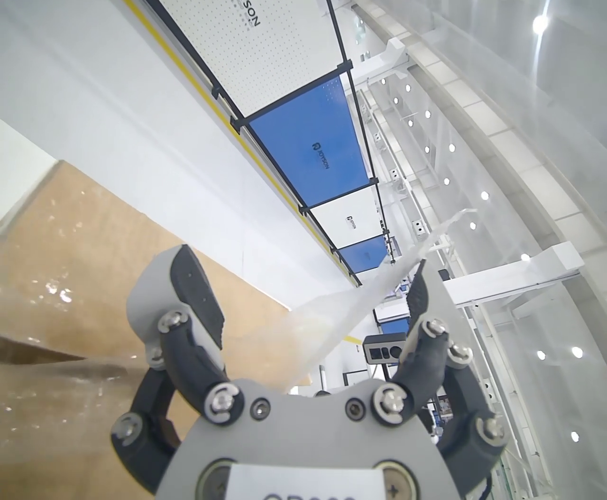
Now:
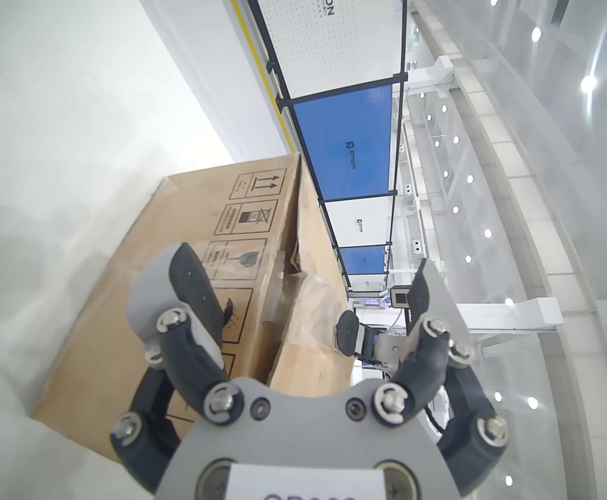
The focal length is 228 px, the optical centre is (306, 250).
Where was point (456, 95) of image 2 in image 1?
[415, 72]
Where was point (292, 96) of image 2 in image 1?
[245, 115]
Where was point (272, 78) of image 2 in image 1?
[221, 102]
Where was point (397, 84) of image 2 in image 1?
[344, 74]
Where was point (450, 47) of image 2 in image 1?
[397, 28]
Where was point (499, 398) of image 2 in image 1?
[542, 357]
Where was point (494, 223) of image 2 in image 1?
[488, 184]
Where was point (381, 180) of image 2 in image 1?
[359, 172]
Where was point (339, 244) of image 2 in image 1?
[337, 246]
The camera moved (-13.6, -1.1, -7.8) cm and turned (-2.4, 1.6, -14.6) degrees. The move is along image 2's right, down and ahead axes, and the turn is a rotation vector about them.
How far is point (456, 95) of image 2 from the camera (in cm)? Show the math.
Match in image 1: (415, 72)
Lens distortion: too large to triangulate
Depth: about 626.8 cm
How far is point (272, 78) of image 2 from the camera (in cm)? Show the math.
Match in image 1: (221, 102)
Lens distortion: too large to triangulate
Depth: about 196.9 cm
